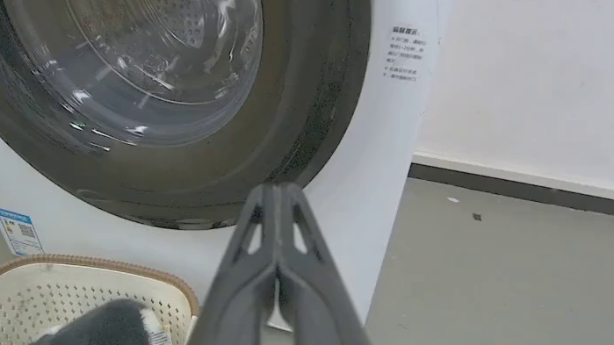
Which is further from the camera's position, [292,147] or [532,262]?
[532,262]

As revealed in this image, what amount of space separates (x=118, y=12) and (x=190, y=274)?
370 millimetres

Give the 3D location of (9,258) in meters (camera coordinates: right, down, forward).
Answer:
(-0.558, 0.162, 0.751)

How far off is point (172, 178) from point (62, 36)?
8.59 inches

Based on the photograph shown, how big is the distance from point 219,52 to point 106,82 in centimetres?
16.1

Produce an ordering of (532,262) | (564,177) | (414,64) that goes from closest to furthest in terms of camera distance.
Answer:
(414,64) → (532,262) → (564,177)

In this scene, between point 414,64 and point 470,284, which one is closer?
point 414,64

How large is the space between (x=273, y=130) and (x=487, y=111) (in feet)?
2.20

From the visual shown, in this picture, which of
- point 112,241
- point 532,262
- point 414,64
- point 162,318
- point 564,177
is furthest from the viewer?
point 564,177

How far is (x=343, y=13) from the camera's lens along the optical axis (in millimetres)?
326

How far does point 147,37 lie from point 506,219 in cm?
83.5

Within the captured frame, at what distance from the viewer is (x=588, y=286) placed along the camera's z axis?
83.4 centimetres

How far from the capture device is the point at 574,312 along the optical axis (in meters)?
0.78

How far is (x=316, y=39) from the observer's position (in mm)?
347

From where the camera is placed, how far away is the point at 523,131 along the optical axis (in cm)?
94.3

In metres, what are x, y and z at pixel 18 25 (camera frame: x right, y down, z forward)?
(-0.329, -0.169, 0.458)

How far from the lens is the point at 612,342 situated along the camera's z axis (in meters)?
0.73

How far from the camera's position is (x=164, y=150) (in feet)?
1.55

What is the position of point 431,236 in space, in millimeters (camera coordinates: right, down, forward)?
(254, 132, 911)

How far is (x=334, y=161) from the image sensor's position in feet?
1.51

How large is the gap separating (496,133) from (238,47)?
70.1 cm

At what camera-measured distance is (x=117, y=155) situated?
0.48 meters

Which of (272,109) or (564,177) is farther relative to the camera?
(564,177)
